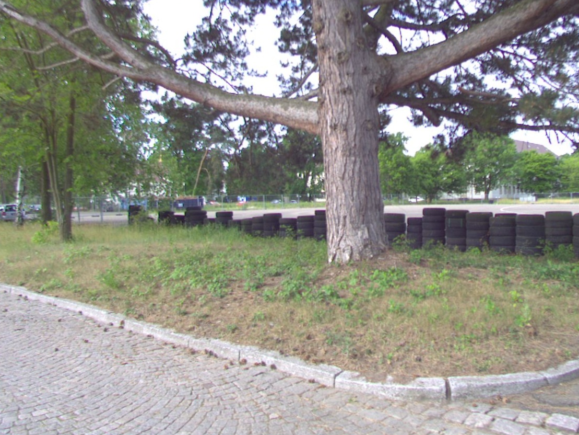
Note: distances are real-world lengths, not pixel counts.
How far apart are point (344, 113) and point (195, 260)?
185 inches

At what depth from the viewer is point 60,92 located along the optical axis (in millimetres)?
15224

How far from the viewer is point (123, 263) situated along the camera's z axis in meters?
11.0

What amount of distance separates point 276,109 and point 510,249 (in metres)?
6.41

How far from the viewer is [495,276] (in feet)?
22.5

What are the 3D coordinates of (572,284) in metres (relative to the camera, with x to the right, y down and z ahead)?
(3.60, 0.83, 6.30)

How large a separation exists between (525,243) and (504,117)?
2.44 meters

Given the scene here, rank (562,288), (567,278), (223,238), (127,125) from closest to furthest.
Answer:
(562,288)
(567,278)
(223,238)
(127,125)

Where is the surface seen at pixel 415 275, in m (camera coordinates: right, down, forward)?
(1.69, 0.75, 6.85)

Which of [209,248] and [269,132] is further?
[269,132]

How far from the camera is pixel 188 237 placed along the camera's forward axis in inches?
701

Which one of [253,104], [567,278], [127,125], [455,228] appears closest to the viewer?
[567,278]

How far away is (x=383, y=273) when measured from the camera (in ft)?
22.8

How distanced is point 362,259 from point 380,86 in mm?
2555

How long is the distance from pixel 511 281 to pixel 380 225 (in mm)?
2112

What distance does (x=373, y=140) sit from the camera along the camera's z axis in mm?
7733

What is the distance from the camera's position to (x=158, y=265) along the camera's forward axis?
34.2 ft

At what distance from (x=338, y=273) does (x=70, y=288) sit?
4.66 m

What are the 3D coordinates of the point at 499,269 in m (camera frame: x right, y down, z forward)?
(3.32, 0.80, 7.94)

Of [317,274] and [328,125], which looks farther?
[328,125]

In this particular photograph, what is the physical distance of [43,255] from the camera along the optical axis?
13.3m

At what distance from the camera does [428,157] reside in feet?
42.7

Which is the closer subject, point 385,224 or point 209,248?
point 385,224
